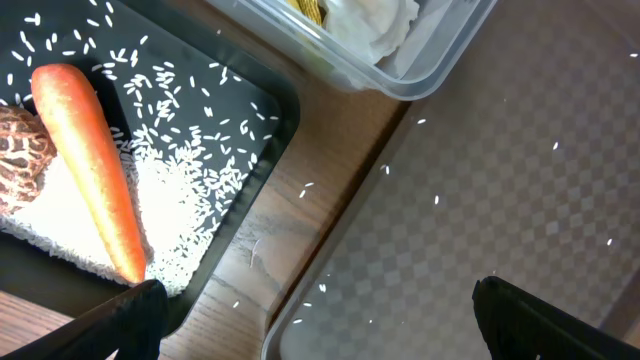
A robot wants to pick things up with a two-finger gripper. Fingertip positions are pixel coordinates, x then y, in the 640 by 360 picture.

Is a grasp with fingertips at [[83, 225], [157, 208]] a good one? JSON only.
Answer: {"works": true}

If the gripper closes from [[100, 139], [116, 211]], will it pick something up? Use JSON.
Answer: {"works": false, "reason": "too_narrow"}

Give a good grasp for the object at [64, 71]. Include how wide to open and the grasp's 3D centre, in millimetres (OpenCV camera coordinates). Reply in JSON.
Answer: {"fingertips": [[71, 186], [145, 165]], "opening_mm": 48, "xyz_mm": [-140, -3, 211]}

